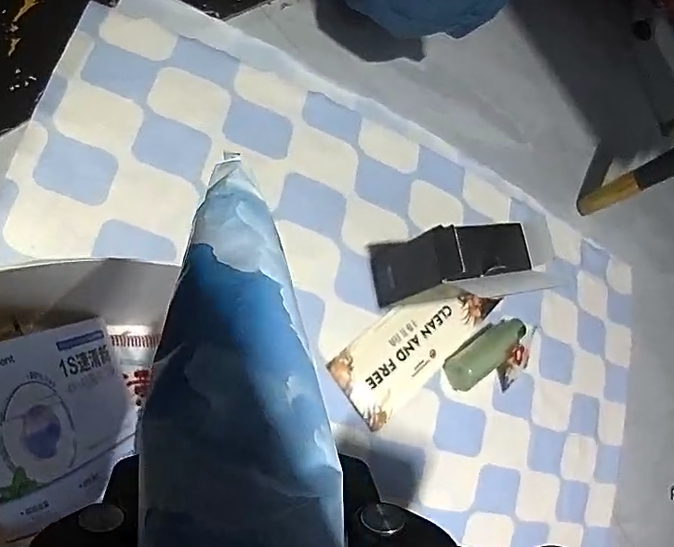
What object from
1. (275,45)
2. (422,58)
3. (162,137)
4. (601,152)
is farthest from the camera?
(601,152)

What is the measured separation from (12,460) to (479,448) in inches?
16.85

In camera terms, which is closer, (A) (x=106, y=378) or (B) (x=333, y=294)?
(A) (x=106, y=378)

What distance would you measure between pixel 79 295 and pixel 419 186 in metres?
0.376

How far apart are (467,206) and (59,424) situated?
1.514 ft

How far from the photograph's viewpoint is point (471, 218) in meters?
0.605

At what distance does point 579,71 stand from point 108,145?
74.4 cm

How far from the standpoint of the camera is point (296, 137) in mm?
520

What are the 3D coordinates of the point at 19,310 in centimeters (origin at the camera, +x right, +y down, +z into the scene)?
(-17.5, 2.2, 28.2)

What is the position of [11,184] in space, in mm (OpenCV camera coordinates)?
(-246, -69, 382)

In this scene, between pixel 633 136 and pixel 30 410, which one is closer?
pixel 30 410

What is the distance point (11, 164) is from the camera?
38.5 centimetres

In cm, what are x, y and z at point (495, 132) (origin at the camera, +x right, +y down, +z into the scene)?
(19.8, -17.0, 66.9)

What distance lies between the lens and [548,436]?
0.592 metres

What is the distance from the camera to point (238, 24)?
0.523 meters

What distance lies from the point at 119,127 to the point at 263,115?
0.442ft

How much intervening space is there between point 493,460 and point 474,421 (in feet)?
0.160

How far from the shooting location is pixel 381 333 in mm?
509

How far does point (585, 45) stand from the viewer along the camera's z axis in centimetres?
87.1

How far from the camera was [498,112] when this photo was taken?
0.685 meters

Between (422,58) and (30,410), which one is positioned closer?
(30,410)

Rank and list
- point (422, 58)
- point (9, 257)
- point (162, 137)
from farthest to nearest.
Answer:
point (422, 58) > point (162, 137) > point (9, 257)

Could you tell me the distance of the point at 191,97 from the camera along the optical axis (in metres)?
0.476
